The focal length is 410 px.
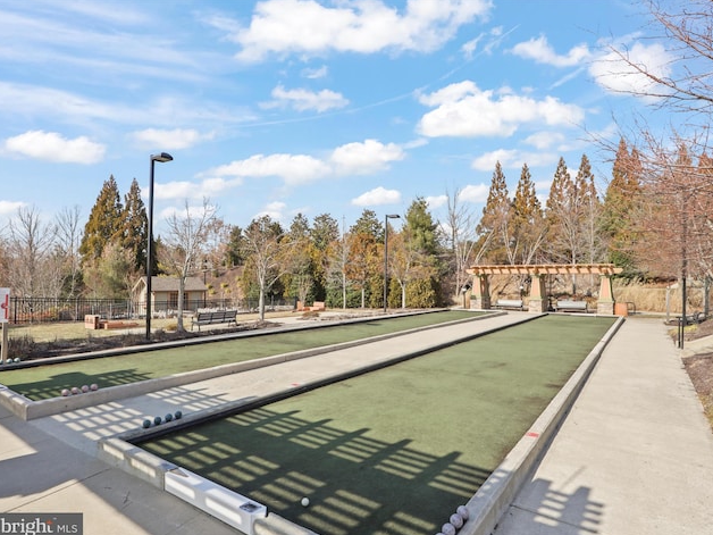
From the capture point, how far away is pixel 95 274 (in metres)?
34.6

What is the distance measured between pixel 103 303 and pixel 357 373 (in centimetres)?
2819

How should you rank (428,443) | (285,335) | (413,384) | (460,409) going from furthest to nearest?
(285,335) > (413,384) > (460,409) > (428,443)

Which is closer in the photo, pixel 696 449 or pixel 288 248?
pixel 696 449

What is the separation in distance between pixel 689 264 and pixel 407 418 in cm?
1729

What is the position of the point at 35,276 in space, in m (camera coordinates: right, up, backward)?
(-21.18, -0.61, -27.06)

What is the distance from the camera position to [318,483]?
3.79 meters

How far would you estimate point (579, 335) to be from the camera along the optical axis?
1488cm

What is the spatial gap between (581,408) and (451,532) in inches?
182

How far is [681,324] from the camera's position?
12.3 metres

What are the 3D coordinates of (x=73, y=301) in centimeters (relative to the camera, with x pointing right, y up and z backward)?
(-1696, -205, -2452)

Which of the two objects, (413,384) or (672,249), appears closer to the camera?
(413,384)

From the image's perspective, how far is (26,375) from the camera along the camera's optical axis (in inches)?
292

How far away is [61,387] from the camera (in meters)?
6.64

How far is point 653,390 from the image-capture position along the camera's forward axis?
25.0 feet

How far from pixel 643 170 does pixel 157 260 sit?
46.9 metres

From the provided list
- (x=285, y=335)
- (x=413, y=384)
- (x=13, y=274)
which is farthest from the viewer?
(x=13, y=274)

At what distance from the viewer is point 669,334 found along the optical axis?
15.5m

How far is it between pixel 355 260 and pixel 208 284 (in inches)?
862

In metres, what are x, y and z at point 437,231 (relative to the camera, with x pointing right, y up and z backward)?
(7.22, 3.22, -36.37)

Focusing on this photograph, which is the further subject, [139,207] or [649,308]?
[139,207]

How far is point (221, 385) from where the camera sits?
7.22 m

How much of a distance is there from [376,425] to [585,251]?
39.3 m
